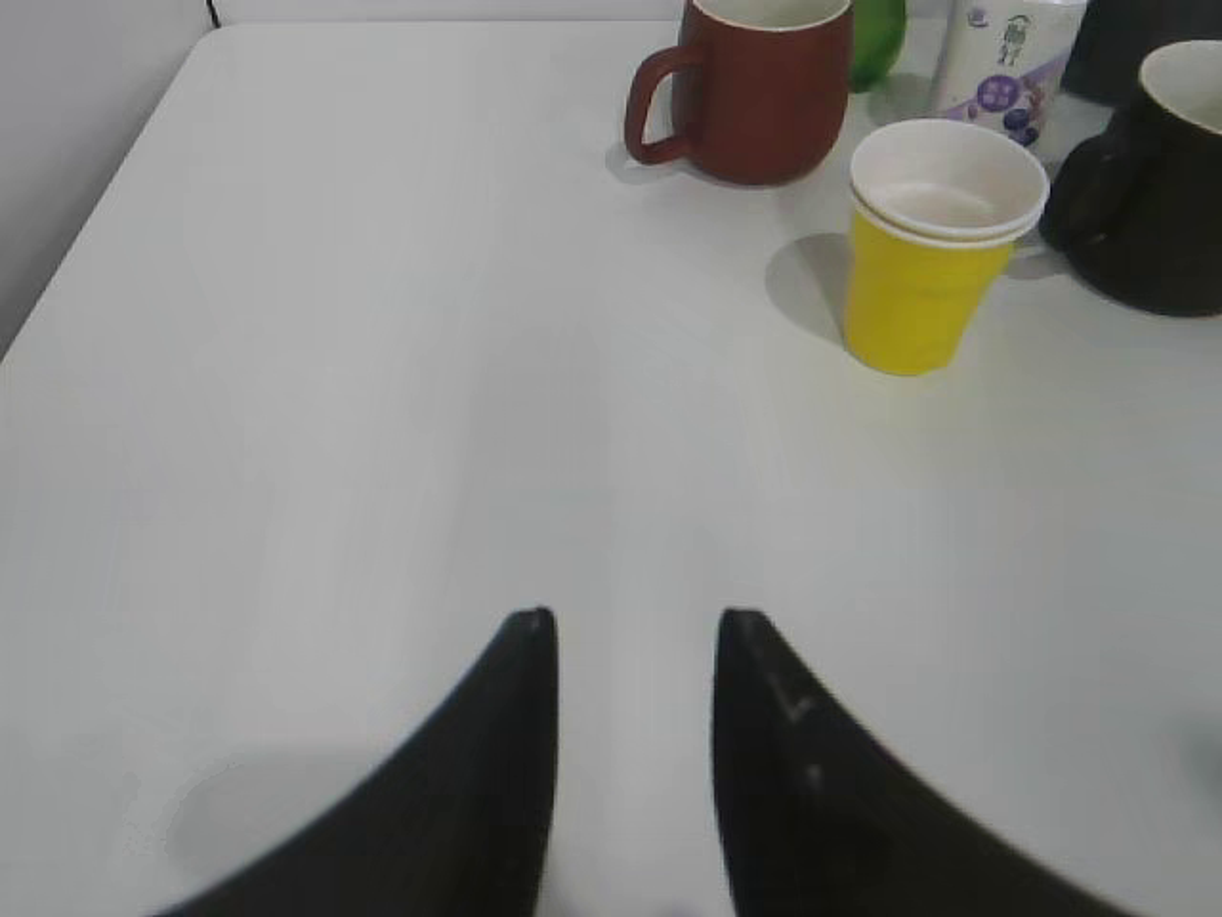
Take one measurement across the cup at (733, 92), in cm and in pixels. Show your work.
Real size: about 10.8 cm
Edge pixels: (631, 92), (846, 92)
Size in the image = 846 - 631 = 215 px
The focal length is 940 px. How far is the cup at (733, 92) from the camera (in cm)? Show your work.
Depth = focal length * real size / size in the image = 940 * 10.8 / 215 = 47.2 cm
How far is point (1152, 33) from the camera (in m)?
0.496
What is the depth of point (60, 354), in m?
0.407
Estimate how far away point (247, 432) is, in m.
0.376
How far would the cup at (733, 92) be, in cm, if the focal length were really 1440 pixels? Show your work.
Depth = focal length * real size / size in the image = 1440 * 10.8 / 215 = 72.3 cm
